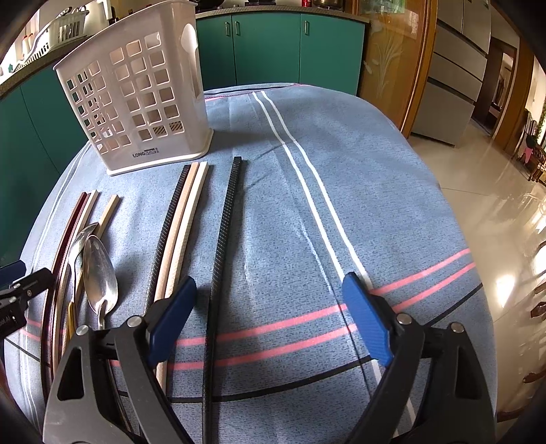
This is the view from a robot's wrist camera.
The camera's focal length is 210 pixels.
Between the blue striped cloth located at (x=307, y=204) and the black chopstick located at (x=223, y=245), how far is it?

6.9 cm

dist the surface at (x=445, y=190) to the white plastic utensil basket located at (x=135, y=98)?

139.0 cm

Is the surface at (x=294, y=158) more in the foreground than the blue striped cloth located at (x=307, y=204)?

No

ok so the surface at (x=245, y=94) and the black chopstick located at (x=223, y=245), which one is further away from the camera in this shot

The surface at (x=245, y=94)

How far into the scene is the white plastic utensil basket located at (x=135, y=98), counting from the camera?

13.1 cm

